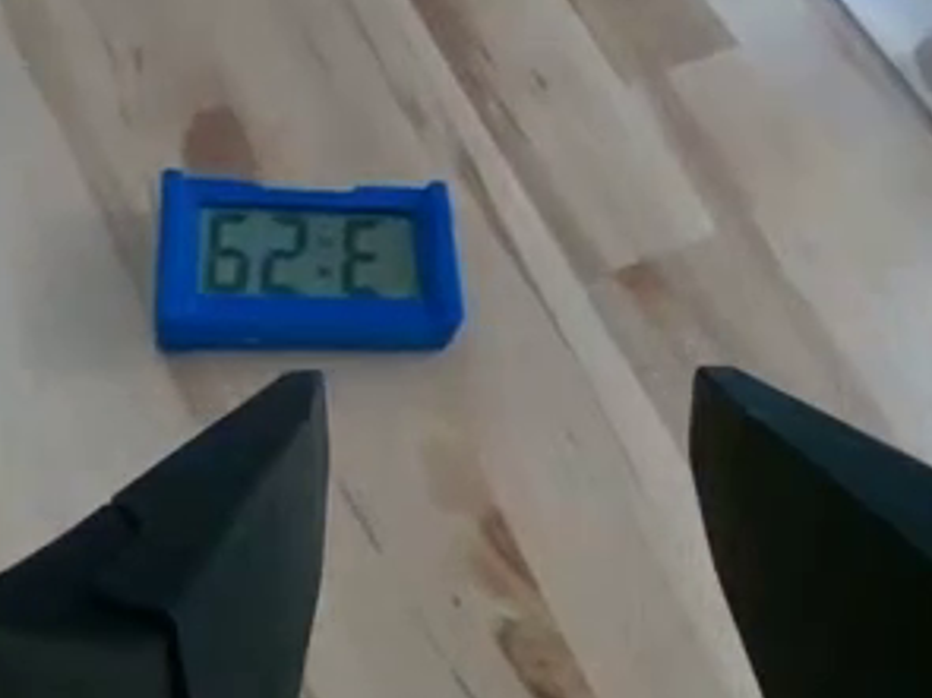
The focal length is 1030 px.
More than 19 millimeters wide: is that true of the blue clock seen at (x=308, y=257)?
A: No B: Yes
Answer: B
longest dimension the blue clock seen at (x=308, y=257)
A: 30 millimeters B: 63 millimeters
Answer: B
Could you estimate how far the blue clock seen at (x=308, y=257) is from the camera?
A: 100 millimeters B: 457 millimeters C: 976 millimeters D: 214 millimeters
Answer: D
